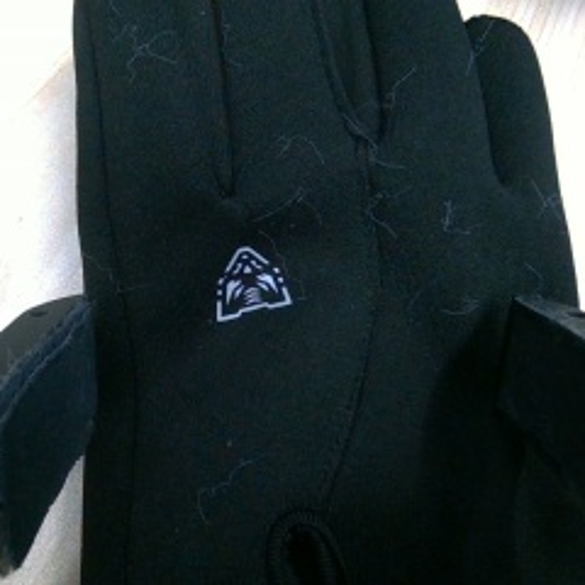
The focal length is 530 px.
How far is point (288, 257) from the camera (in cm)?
10.1
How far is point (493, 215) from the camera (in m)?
0.108
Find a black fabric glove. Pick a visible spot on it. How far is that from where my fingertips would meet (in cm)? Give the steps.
Where the fingertips would meet: at (296, 327), depth ≈ 11.4 cm
Black fabric glove: at (320, 213), depth ≈ 10.4 cm
Ahead = object depth − fingertip depth = 10.4 − 11.4 = -1.0 cm
Right of the fingertips ≈ 0.4 cm
Down from the fingertips ≈ -2.3 cm
Distance = √(ahead² + right² + down²) = √((-1.0)² + 0.4² + (-2.3)²) = 2.5 cm
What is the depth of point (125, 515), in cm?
8.9
